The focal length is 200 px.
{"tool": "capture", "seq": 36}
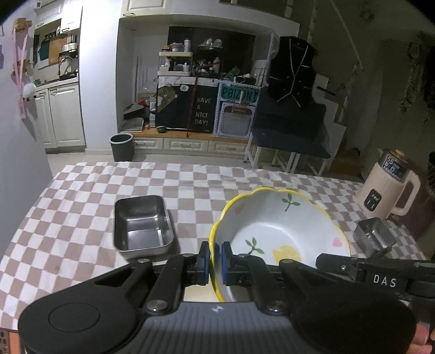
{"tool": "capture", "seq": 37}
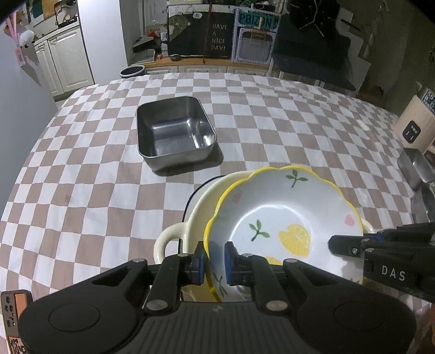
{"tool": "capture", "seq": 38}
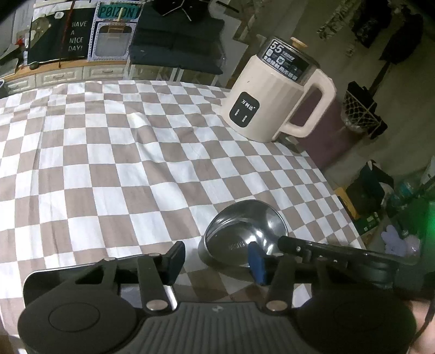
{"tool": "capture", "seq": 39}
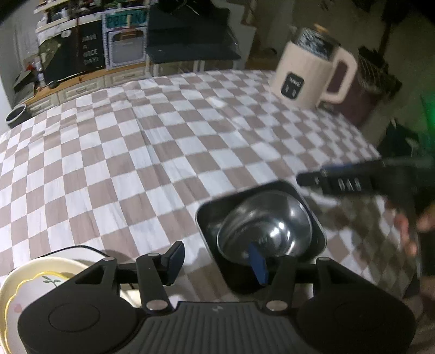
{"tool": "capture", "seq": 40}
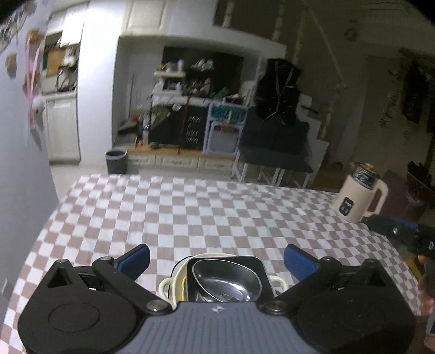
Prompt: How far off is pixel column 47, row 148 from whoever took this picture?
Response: 1.820 m

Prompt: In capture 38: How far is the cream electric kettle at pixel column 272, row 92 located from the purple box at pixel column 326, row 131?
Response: 1.634 m

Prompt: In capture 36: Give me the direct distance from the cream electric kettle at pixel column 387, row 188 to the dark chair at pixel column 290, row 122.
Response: 1.643 m

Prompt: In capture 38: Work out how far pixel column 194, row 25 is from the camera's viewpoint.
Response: 1.292 m

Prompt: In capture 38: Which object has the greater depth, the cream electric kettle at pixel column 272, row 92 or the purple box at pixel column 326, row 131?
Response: the purple box

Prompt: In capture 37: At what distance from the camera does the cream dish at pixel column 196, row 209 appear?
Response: 0.170 m

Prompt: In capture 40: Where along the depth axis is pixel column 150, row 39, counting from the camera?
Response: 1.537 m

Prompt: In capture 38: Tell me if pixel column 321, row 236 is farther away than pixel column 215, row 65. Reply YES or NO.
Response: NO

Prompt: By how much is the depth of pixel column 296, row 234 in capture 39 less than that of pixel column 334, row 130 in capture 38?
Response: 1.331 m

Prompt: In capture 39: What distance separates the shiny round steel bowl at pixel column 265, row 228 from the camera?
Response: 0.204 m

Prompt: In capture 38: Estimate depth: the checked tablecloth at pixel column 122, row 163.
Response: 0.258 m

